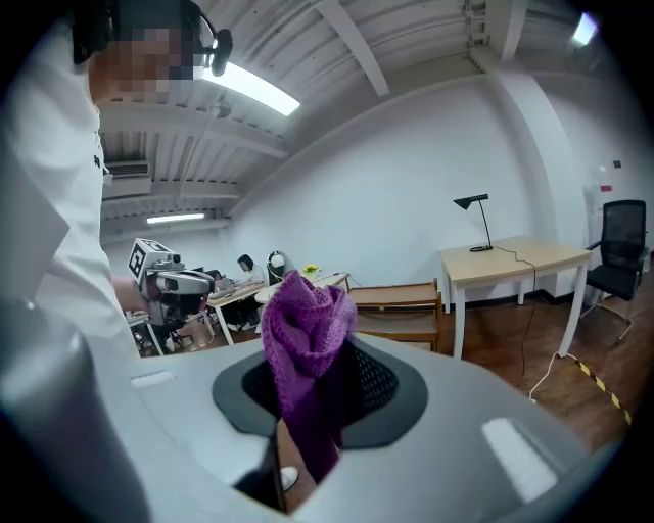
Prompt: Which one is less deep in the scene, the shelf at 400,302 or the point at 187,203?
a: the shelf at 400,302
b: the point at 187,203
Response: a

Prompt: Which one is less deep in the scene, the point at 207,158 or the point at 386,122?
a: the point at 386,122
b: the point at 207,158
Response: a

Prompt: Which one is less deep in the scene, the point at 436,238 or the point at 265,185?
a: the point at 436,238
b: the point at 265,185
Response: a

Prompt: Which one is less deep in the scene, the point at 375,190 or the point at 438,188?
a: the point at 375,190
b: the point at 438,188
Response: b

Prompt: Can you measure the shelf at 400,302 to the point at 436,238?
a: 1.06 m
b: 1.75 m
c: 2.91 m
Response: a

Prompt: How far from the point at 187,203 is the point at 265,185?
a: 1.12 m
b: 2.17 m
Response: b

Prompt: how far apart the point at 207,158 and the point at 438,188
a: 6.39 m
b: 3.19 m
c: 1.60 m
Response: b

